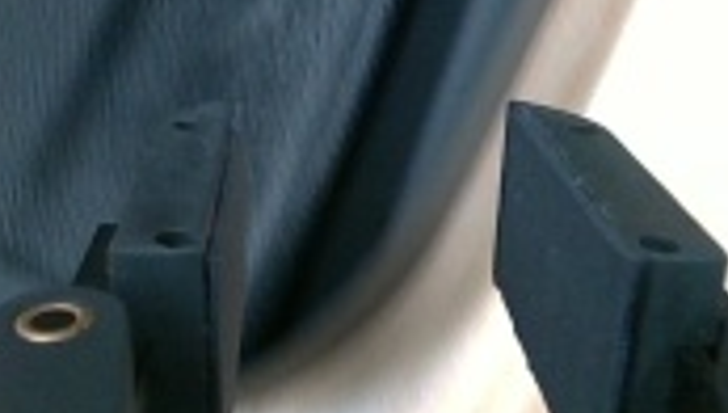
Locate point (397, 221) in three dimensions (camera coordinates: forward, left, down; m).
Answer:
(0.156, -0.005, 0.002)

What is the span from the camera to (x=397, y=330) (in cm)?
17.7

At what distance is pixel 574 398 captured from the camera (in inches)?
3.48

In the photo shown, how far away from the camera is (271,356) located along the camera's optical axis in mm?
171

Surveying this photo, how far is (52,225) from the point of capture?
0.200 meters

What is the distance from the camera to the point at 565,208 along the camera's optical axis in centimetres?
8.8

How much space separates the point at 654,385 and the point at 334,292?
0.088 meters

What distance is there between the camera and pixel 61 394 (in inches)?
2.48

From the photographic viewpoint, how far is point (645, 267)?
2.99 inches

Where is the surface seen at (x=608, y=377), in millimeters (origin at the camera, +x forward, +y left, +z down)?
(81, -21, 14)

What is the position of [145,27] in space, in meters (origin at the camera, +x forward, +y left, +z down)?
(0.199, 0.049, -0.040)

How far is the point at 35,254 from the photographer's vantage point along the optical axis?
19.9 centimetres

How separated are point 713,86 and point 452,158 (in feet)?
0.166

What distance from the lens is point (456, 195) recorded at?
174 mm
